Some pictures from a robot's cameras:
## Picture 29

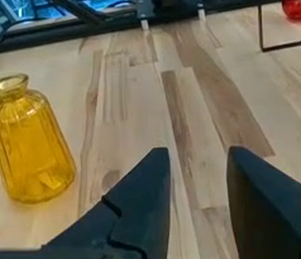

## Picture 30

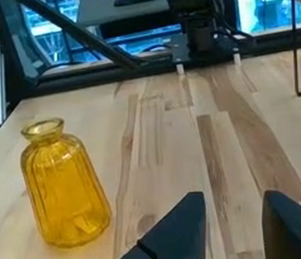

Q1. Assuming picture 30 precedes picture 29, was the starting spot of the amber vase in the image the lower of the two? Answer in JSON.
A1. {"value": "yes"}

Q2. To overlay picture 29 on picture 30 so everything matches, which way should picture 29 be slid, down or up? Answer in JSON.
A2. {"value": "down"}

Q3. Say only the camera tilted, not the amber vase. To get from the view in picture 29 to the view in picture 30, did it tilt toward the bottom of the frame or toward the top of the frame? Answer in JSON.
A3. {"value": "toward the top of the frame"}

